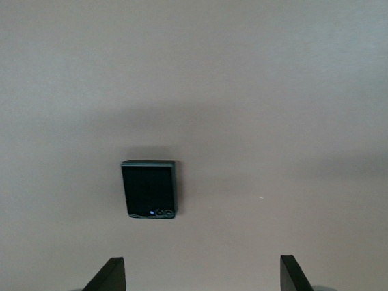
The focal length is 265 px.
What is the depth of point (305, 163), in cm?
35.4
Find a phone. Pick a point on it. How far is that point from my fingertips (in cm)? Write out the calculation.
Where the fingertips would meet: pixel (202, 261), depth ≈ 16.4 cm
Phone: pixel (149, 188), depth ≈ 36.3 cm
Ahead = object depth - fingertip depth = 36.3 - 16.4 = 19.9 cm
Right of the fingertips ≈ -8.6 cm
Down from the fingertips ≈ -2.7 cm
Total distance = √(ahead² + right² + down²) = √(19.9² + (-8.6)² + (-2.7)²) = 21.8 cm
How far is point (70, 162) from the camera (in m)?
0.376
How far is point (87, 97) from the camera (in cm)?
34.6
